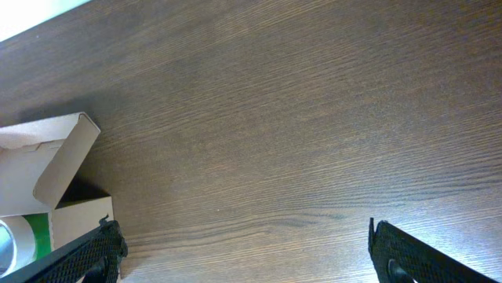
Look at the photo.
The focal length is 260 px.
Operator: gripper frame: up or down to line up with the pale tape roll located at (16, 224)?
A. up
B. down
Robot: B.
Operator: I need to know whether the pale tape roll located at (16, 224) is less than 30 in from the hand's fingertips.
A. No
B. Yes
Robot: B.
